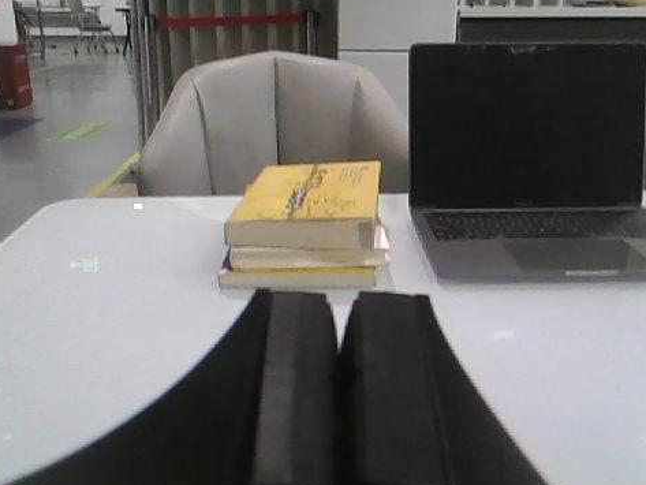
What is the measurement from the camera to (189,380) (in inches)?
3.52

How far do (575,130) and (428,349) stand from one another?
2.639 feet

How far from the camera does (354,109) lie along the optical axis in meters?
1.173

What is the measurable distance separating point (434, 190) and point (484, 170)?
67 millimetres

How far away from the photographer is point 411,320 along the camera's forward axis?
0.107 metres

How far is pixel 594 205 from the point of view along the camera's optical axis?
33.39 inches

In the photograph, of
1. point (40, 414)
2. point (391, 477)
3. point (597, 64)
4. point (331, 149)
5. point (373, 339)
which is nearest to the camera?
point (391, 477)

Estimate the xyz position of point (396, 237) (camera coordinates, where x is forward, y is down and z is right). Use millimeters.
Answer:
(779, -6, 86)

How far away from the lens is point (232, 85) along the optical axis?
115.5 cm

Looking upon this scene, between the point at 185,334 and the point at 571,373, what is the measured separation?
12.25 inches

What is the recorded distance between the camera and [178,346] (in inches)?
21.99

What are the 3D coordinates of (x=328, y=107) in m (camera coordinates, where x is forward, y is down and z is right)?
(1.178, -0.241, 0.010)

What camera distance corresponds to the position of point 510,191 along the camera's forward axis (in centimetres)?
84.4

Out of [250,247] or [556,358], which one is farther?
[250,247]

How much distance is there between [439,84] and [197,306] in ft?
1.337

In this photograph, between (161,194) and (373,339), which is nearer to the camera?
(373,339)

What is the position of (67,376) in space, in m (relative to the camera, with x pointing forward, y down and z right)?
(0.521, 0.099, -0.191)

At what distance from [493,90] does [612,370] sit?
0.414 m

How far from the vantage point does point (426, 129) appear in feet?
2.700

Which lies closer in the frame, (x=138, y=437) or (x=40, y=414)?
(x=138, y=437)

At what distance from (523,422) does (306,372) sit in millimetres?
397

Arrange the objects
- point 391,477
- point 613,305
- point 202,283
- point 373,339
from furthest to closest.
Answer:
1. point 202,283
2. point 613,305
3. point 373,339
4. point 391,477

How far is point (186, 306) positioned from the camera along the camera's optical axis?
0.623 metres
